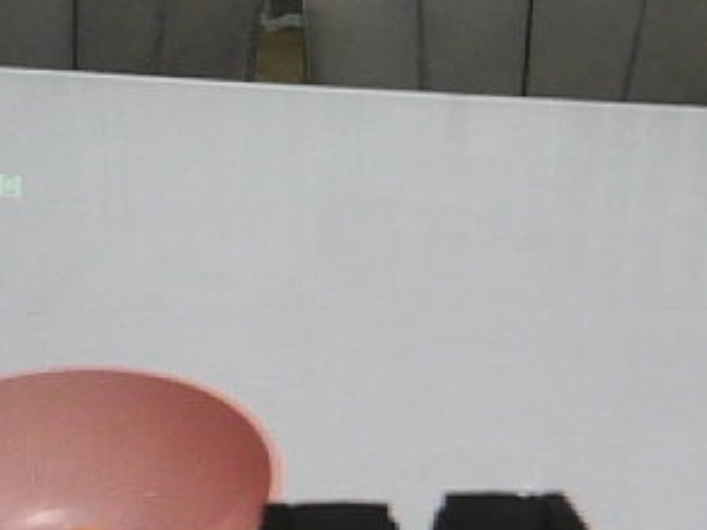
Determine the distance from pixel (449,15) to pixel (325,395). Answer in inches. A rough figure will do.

34in

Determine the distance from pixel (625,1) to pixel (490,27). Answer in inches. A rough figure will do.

6in

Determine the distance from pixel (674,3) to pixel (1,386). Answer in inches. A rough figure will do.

39in

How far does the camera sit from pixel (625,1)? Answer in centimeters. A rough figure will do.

126cm

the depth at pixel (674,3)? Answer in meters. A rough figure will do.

1.22m

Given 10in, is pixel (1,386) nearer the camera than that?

No

